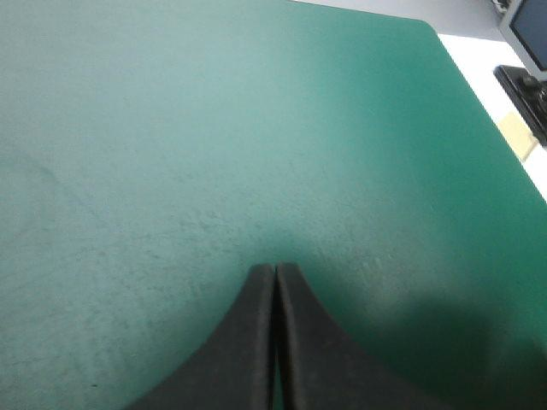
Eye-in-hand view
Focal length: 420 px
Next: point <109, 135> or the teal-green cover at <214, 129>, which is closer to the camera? point <109, 135>
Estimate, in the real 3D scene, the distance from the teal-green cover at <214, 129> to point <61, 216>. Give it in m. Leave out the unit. 0.179
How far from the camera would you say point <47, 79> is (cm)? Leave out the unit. 38.8
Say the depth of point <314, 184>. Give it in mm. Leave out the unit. 476
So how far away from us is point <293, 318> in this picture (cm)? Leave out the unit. 8.6
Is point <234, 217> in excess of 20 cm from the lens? yes
